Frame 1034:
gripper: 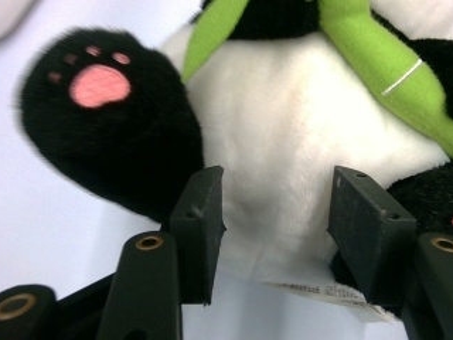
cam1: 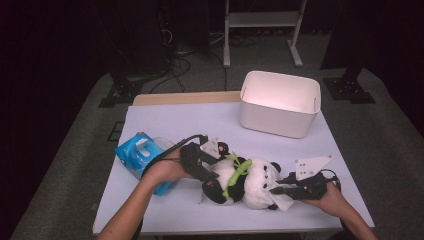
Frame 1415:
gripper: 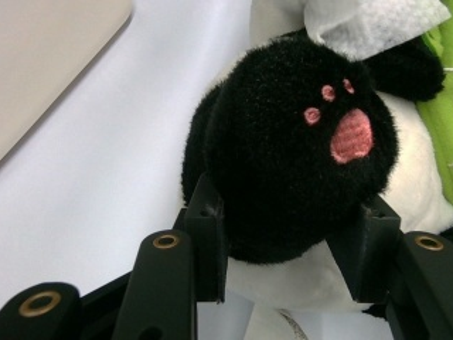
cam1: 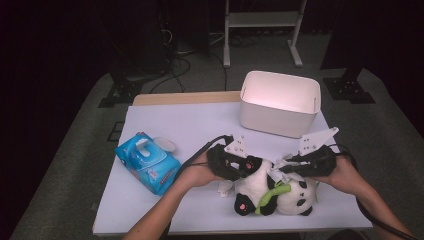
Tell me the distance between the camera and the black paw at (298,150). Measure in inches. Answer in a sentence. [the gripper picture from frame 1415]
Its depth is about 2.8 inches.

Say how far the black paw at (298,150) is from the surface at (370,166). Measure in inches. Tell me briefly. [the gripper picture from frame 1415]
0.8 inches or so.

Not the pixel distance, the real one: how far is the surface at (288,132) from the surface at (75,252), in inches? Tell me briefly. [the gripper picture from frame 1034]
Around 7.0 inches.

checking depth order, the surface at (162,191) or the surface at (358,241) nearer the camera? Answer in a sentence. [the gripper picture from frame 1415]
The surface at (358,241) is the nearer one.

